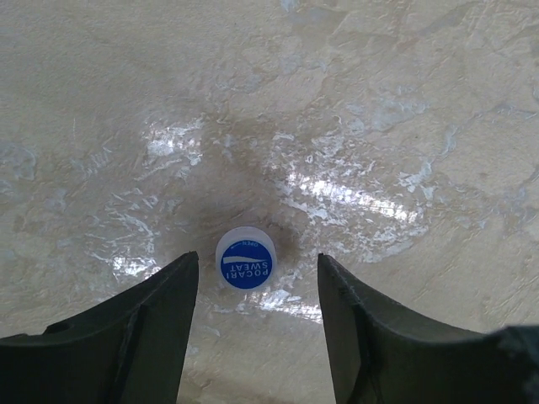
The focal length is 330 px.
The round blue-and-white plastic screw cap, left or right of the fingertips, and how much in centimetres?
Left 0.5 centimeters
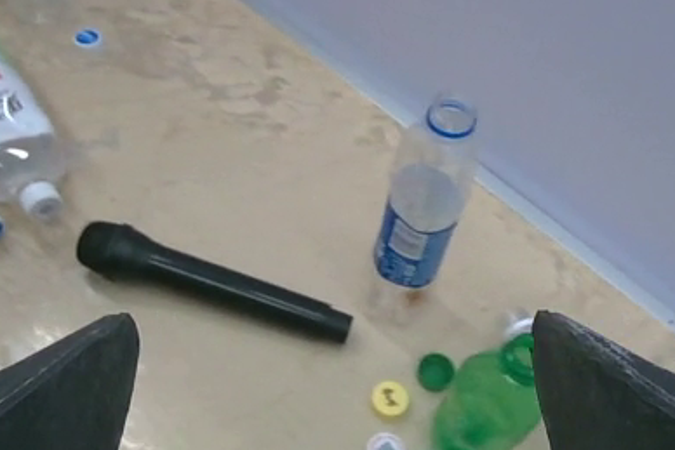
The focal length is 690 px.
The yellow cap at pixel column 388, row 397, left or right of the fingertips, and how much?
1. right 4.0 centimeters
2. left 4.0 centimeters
1
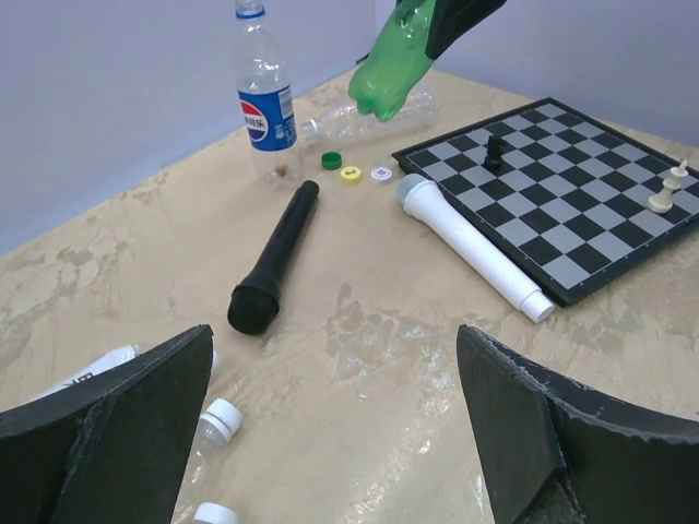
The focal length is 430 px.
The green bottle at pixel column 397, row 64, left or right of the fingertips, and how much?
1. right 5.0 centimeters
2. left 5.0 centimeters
1
